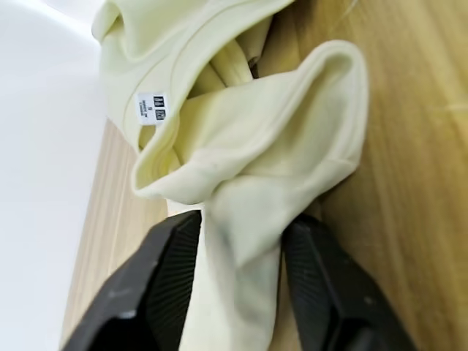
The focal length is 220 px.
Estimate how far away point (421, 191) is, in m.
0.07
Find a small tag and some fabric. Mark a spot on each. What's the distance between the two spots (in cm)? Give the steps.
Small tag: pixel (150, 104), depth ≈ 12.9 cm
Fabric: pixel (309, 127), depth ≈ 8.1 cm
Difference across the image ≈ 8.2 cm
Depth difference = 12.9 - 8.1 = 4.8 cm
Total distance = √(difference across the image² + depth difference²) = √(8.2² + 4.8²) = 9.5 cm
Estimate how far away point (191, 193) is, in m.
0.10
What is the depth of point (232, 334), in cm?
9.8
